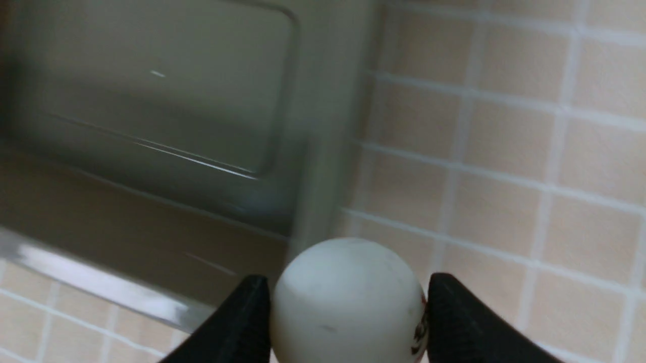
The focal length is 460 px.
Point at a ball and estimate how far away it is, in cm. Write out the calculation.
Pixel: (348, 303)
Opposite edges: (272, 300), (425, 300)
Size in the image = 425 - 272 = 153 px
True size ≈ 3.6 cm
Depth = focal length · true size / size in the image = 460 · 3.6 / 153 = 10.8 cm
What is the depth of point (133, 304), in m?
0.192
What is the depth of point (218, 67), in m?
0.280
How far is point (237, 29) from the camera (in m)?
0.277
